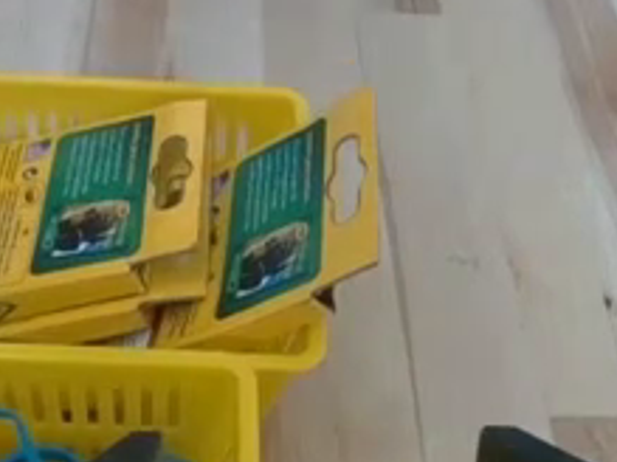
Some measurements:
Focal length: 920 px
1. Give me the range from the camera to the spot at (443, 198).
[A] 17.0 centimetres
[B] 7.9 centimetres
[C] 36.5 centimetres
[C] 36.5 centimetres
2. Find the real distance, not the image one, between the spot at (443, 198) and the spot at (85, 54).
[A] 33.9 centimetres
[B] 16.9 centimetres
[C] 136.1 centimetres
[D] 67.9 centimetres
[B] 16.9 centimetres
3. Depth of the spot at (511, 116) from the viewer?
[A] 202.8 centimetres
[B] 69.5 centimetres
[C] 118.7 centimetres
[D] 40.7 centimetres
[D] 40.7 centimetres
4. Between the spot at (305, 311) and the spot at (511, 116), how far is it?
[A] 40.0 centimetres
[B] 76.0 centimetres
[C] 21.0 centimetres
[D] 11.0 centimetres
[C] 21.0 centimetres
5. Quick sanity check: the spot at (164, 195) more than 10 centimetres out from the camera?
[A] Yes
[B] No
[A] Yes
